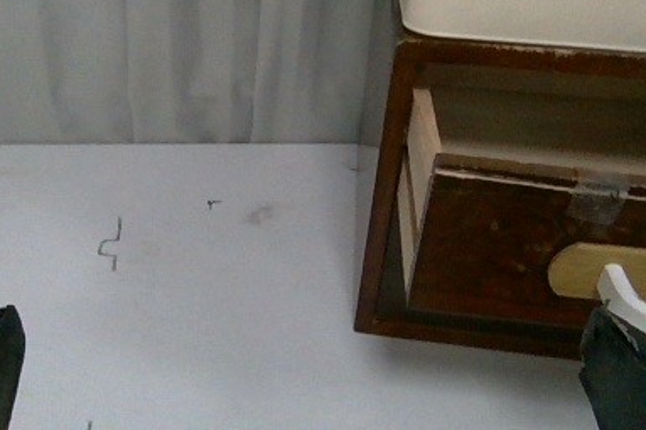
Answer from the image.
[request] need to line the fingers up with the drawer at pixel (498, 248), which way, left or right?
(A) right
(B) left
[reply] A
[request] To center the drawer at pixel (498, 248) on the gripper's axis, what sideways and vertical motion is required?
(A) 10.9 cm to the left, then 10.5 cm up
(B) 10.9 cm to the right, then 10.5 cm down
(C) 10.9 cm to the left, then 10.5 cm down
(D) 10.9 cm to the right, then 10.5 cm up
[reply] B
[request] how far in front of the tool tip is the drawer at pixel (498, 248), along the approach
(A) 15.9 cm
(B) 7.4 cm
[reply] A
